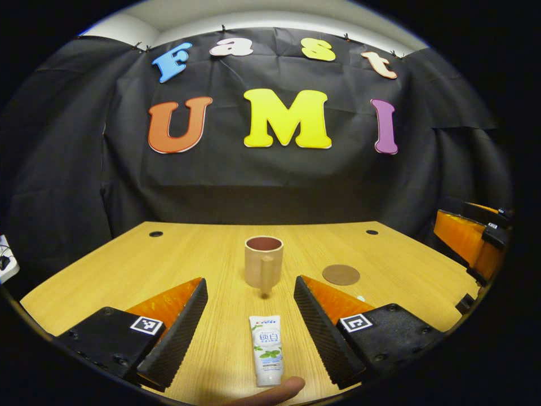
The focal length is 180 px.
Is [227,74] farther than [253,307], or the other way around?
[227,74]

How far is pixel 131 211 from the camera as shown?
0.608 metres

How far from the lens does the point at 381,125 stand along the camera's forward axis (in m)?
0.603

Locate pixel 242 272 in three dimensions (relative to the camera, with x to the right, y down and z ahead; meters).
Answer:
(-0.060, 0.172, 0.366)

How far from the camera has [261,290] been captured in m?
0.282

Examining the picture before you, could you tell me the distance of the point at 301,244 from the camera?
0.521 meters

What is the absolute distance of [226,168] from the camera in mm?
630

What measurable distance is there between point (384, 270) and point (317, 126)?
0.589 meters

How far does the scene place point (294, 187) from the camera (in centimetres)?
66.1

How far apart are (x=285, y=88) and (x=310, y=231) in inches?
25.17

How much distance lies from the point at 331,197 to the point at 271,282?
0.501 metres

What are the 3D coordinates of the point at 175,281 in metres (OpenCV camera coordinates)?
(-0.188, 0.182, 0.295)

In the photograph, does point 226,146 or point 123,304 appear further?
point 226,146

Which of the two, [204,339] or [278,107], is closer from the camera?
[204,339]

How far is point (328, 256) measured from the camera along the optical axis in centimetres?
44.4

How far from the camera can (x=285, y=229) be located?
2.112 feet

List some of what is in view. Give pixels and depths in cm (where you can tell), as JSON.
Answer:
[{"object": "white toothpaste tube", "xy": [267, 349]}, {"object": "round brown coaster", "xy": [341, 274], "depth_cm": 35.5}, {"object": "beige cup", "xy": [263, 263], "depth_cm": 27.9}, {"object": "wooden table", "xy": [174, 265], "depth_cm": 35.7}]

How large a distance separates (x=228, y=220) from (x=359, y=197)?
1.788ft
